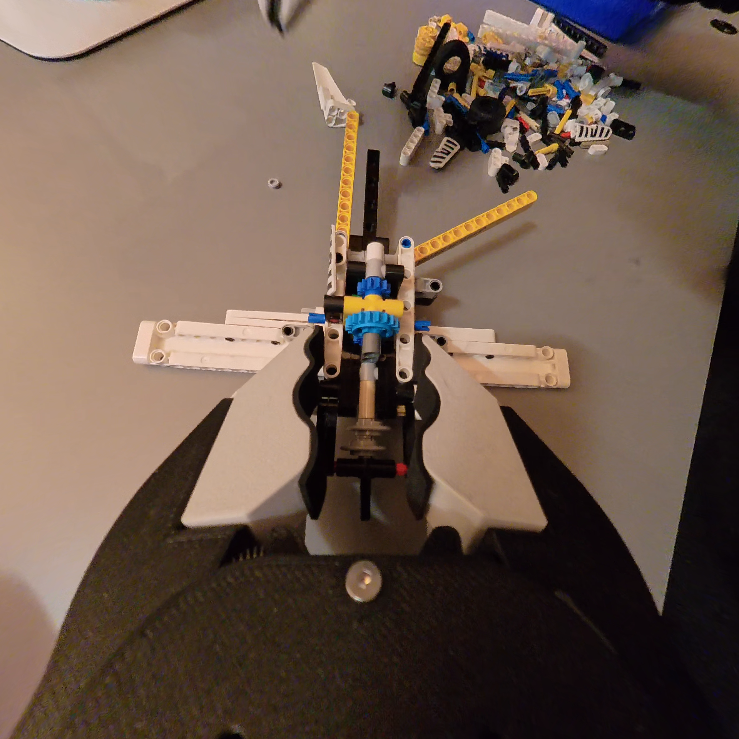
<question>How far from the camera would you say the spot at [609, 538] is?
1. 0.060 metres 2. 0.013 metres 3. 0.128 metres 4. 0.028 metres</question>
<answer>1.</answer>
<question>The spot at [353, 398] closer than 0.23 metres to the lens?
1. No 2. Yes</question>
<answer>2.</answer>
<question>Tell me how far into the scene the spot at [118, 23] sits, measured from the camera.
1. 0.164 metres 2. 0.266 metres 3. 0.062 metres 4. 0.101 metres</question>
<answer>2.</answer>
